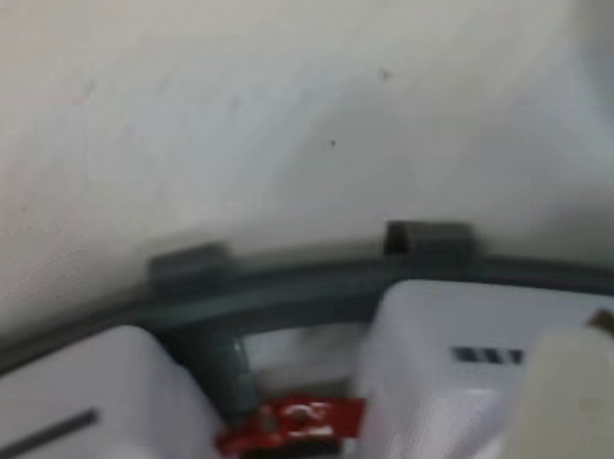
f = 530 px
Are the camera and the point at column 176, row 104 separated by more than 200 millimeters?
No
Find the distance between the point at column 602, row 34 and the camera. Reply in plain English.
The range from the camera to the point at column 602, row 34 is 105 millimeters.
Find the distance between the point at column 0, row 234 and the camera. Reply in plain English.
Measured from the camera, the point at column 0, row 234 is 103 millimeters away.
What's the length of the vector from the point at column 602, row 34 to the point at column 336, row 243? Reply in plain English.
As the crow flies, the point at column 602, row 34 to the point at column 336, row 243 is 63 millimeters.
